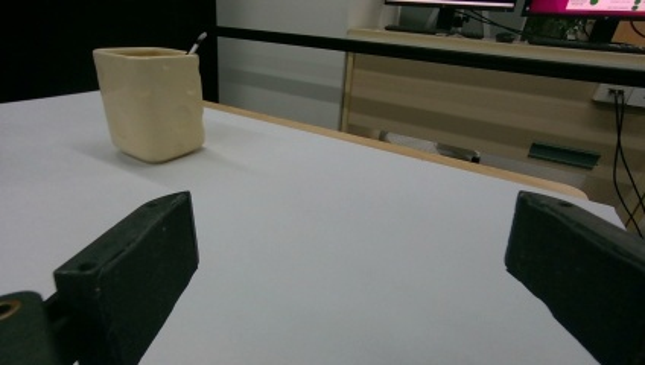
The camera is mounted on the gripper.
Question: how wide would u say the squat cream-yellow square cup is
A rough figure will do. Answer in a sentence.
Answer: The width of the squat cream-yellow square cup is 10cm.

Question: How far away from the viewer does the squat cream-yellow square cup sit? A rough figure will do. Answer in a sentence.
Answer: From the viewpoint of this photo, the squat cream-yellow square cup is 31cm away.

